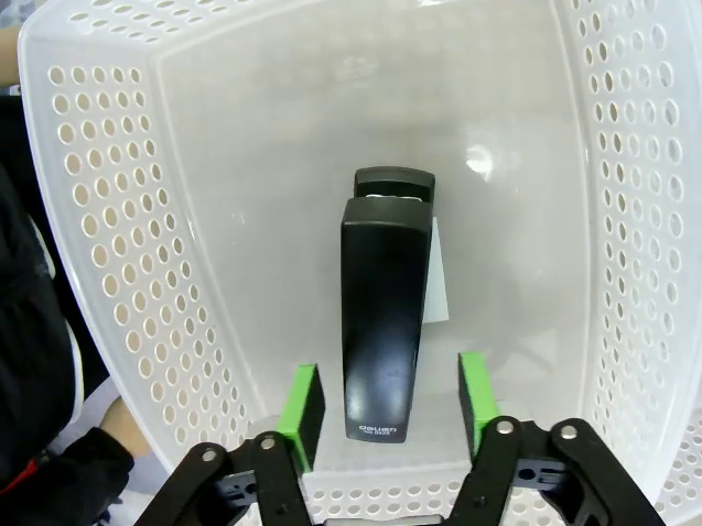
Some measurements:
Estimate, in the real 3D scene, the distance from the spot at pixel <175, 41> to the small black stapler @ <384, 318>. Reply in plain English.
My estimate is 15.3 centimetres.
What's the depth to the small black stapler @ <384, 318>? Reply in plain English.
It's roughly 13.7 centimetres from the lens.
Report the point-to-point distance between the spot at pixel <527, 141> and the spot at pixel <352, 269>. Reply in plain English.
About 9.4 centimetres apart.
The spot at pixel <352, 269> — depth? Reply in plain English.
13.0 centimetres, roughly.
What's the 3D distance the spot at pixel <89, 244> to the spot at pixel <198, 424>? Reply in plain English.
9.6 centimetres
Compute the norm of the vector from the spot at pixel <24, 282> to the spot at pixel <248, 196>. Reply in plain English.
Approximately 21.5 centimetres.
